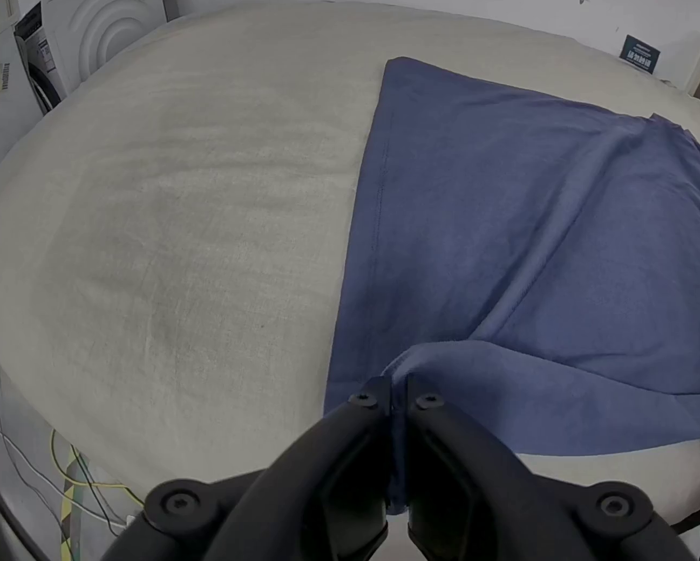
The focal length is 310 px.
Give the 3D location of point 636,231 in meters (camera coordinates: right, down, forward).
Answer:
(0.264, -0.038, 0.195)

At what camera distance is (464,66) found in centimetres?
35.7

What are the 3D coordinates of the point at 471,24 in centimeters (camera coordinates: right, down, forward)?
(29.1, -66.0, 55.3)

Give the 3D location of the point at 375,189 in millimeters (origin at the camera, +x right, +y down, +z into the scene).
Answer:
(19, -68, 224)

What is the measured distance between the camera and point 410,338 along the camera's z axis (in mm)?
167

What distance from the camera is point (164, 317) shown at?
18.4 centimetres

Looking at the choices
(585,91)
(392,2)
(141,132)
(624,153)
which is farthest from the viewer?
(392,2)

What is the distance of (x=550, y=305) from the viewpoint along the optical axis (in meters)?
0.171

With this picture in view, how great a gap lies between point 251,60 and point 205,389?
0.470 m

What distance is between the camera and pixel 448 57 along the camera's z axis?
37.9cm

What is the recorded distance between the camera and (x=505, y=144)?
0.831 feet

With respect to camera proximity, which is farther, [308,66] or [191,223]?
[308,66]

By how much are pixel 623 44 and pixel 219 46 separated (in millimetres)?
1296

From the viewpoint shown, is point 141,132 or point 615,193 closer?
point 615,193

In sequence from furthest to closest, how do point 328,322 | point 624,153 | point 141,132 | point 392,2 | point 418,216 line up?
1. point 392,2
2. point 141,132
3. point 624,153
4. point 418,216
5. point 328,322

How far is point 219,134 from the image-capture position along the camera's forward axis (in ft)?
0.921

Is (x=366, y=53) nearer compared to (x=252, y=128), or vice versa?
(x=252, y=128)

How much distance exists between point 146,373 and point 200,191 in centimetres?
15.2

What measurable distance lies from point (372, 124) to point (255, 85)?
0.622 ft

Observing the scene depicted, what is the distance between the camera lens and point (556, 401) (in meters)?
0.136

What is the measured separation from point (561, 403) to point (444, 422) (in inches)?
4.33

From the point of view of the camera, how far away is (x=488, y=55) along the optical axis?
39.5 cm

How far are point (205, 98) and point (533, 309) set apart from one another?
0.429 m
